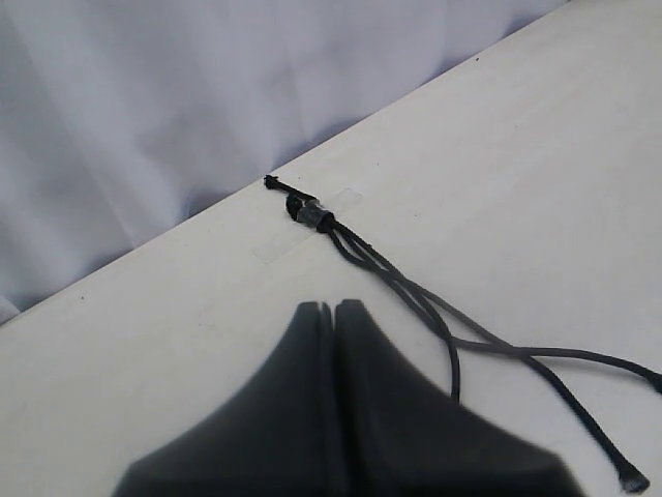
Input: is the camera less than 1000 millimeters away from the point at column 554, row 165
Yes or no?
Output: Yes.
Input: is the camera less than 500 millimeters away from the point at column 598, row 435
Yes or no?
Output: Yes.
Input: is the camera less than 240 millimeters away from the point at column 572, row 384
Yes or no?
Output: No.
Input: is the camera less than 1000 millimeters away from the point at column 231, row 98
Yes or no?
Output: Yes.
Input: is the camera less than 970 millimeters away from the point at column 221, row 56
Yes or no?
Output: Yes.
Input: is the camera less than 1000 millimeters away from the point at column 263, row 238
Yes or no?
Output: Yes.
